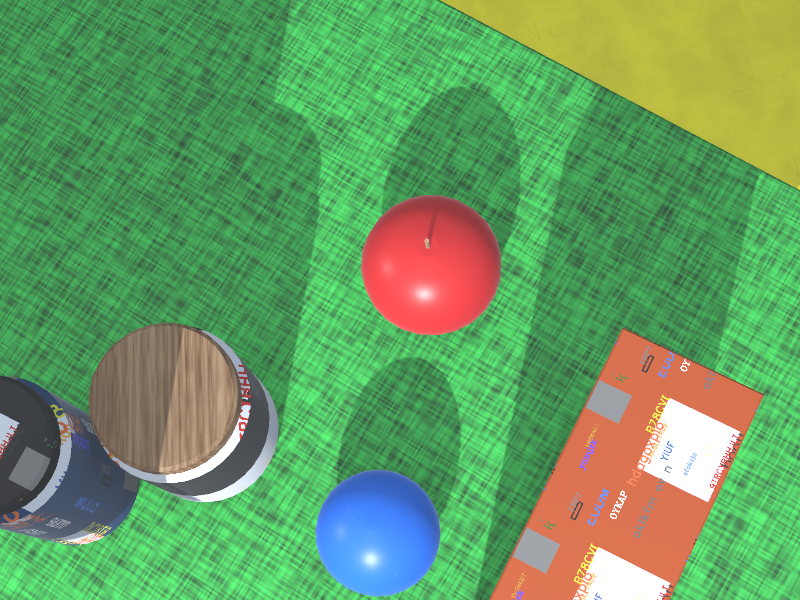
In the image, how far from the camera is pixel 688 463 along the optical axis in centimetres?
54.0

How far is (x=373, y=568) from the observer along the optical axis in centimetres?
68.5

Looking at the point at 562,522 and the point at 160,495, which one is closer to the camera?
the point at 562,522

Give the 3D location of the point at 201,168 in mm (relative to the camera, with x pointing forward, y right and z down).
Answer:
(813, -121, -80)

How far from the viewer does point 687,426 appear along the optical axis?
0.544 metres

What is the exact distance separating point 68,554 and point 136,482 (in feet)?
0.188

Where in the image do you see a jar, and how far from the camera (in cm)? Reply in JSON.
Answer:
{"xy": [183, 412], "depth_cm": 65.8}

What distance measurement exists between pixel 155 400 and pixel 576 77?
329mm

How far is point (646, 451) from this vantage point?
0.542m

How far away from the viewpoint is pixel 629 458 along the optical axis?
54.2 cm

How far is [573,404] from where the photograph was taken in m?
0.760

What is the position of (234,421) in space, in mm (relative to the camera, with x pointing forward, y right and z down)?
(662, -82, 60)

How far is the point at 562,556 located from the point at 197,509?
28.9cm

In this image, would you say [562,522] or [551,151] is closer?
[562,522]

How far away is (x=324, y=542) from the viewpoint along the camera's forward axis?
697mm

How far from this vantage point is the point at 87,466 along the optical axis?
2.183 ft

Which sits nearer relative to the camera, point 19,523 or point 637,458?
point 637,458

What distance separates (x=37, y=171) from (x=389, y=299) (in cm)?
25.0
